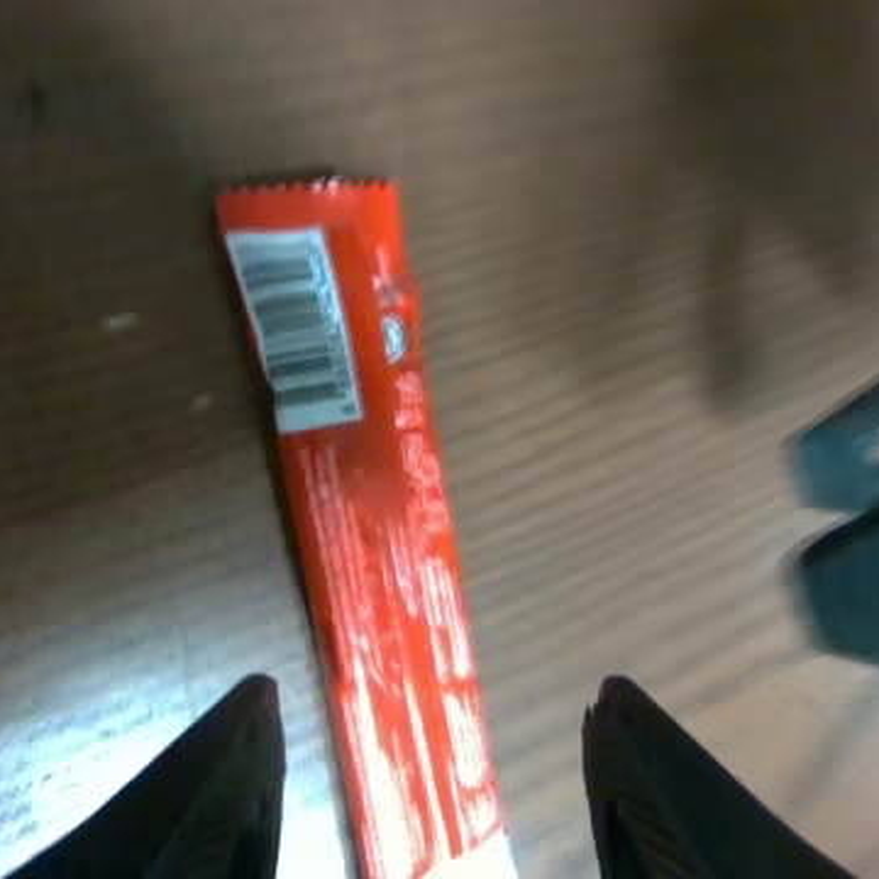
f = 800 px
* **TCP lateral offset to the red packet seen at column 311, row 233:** Left: 1.9 cm
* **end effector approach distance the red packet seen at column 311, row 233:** 6.6 cm
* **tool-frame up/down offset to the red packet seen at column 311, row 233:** Up: 4.5 cm
